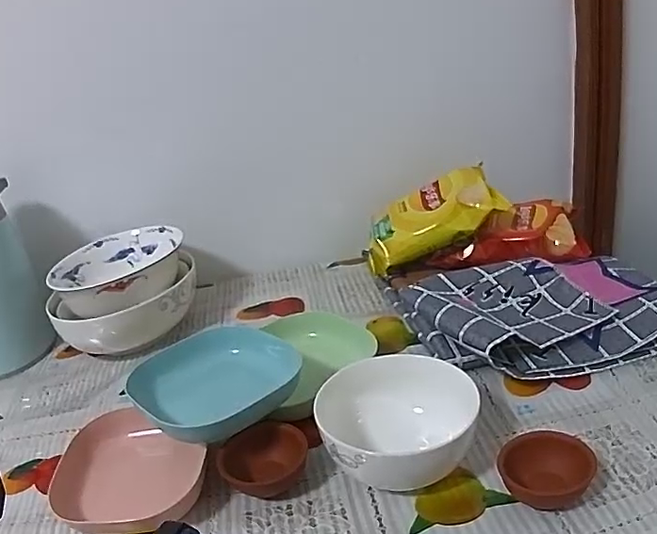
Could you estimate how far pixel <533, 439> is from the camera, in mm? About 396 millimeters
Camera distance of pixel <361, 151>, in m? About 0.797 meters
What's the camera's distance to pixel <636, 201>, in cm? About 75.9 centimeters
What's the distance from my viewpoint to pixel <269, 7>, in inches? About 28.0 inches
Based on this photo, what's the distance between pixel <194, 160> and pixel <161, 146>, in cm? About 5.0 centimeters
